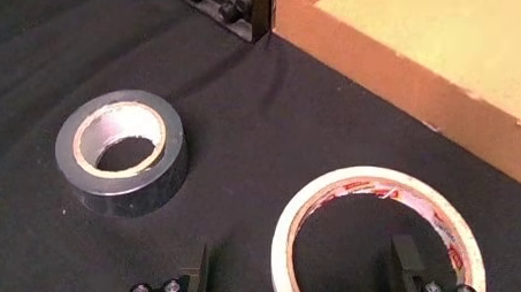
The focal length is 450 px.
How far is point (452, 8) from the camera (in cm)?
31.7
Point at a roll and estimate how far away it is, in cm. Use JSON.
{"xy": [133, 191], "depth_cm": 19.5}
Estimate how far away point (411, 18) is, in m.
0.308
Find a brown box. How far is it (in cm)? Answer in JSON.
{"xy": [491, 16], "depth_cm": 31.3}
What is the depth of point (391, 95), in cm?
25.5
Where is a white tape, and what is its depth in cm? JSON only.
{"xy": [387, 183], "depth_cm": 22.2}
